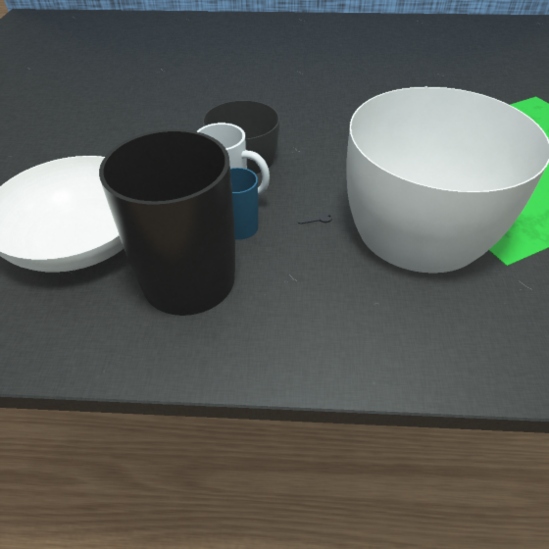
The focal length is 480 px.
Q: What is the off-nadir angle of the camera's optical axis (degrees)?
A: 43°
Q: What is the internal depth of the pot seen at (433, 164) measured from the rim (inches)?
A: 5 inches
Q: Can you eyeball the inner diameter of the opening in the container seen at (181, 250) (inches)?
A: 5 inches
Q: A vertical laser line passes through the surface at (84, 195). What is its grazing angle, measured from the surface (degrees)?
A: 57°
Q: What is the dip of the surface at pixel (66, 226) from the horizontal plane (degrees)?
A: 0°
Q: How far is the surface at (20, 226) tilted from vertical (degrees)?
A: 54°
